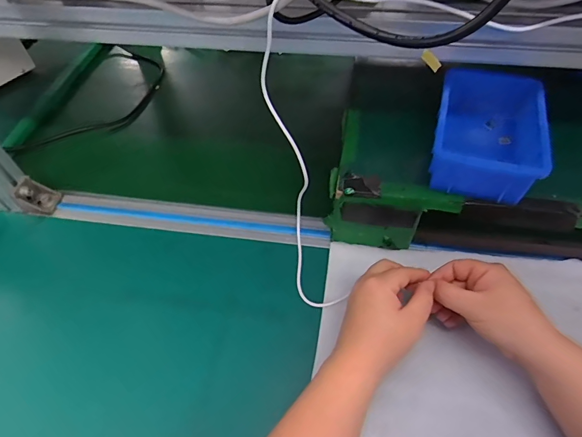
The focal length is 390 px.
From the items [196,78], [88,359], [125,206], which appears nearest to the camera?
[88,359]

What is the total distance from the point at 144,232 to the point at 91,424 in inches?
8.82

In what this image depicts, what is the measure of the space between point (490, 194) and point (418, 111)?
0.132 meters

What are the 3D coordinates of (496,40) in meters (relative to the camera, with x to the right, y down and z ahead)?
(0.206, -0.178, 0.393)

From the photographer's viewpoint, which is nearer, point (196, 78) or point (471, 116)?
point (471, 116)

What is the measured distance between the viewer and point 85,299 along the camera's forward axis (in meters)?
0.480

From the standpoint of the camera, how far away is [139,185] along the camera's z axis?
2.325 feet

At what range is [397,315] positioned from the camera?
1.132 ft

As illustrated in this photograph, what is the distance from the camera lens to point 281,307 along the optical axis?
45.0 centimetres

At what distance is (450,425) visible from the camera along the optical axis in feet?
1.200

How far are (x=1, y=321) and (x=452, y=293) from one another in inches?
19.58

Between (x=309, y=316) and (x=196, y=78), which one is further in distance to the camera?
(x=196, y=78)

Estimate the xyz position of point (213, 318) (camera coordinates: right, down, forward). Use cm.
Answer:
(-9.2, 11.9, 46.5)

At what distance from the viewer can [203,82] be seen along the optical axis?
75.5 cm

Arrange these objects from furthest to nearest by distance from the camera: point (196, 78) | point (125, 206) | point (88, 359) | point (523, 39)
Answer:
point (196, 78) → point (125, 206) → point (88, 359) → point (523, 39)

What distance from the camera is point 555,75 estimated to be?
43.1 cm

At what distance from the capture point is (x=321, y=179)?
505 millimetres

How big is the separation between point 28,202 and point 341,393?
47.7cm

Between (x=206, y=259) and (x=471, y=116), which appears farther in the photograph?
(x=206, y=259)

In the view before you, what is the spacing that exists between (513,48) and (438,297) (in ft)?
0.859

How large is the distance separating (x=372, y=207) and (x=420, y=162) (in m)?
0.097

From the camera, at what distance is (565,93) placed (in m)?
0.462

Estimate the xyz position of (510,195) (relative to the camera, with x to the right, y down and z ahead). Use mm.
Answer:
(205, -22, 366)
